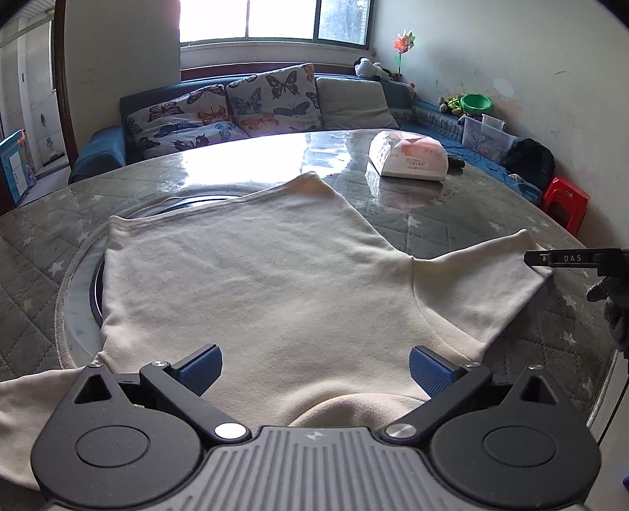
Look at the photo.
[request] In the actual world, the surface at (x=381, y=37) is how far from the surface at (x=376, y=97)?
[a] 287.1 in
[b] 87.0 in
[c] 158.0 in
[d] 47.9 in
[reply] d
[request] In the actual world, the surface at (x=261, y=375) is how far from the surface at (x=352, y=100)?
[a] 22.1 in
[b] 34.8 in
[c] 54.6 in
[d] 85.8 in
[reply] d
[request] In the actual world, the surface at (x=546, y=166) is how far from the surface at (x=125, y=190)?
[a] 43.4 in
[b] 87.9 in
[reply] b
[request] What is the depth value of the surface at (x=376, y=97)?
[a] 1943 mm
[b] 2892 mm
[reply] a
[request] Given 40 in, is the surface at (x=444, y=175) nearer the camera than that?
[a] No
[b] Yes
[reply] b
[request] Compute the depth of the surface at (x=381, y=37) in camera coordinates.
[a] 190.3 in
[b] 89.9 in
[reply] b
